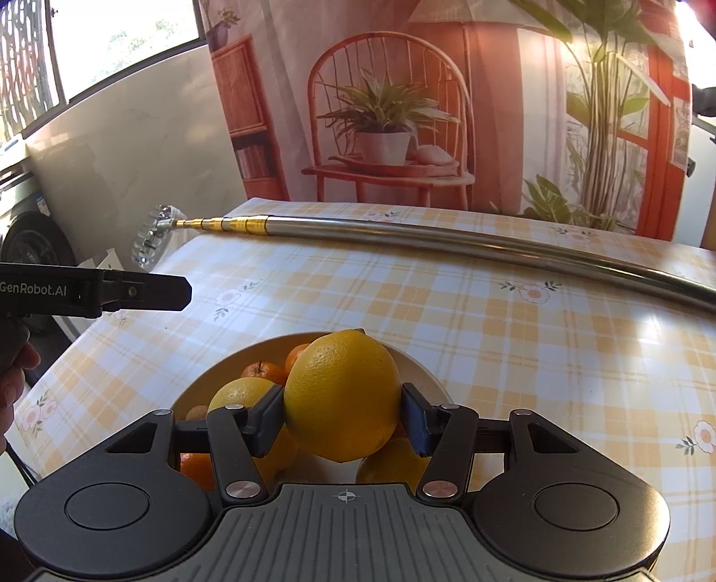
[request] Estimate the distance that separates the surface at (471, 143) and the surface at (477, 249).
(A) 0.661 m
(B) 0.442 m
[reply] (B) 0.442 m
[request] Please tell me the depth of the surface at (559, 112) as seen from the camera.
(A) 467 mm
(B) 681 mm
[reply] (A) 467 mm
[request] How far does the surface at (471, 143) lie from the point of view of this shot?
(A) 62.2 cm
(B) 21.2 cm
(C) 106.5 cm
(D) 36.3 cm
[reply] (A) 62.2 cm
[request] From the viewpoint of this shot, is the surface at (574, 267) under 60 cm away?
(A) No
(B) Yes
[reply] (B) Yes
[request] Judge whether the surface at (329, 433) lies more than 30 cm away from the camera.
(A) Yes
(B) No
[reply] (B) No
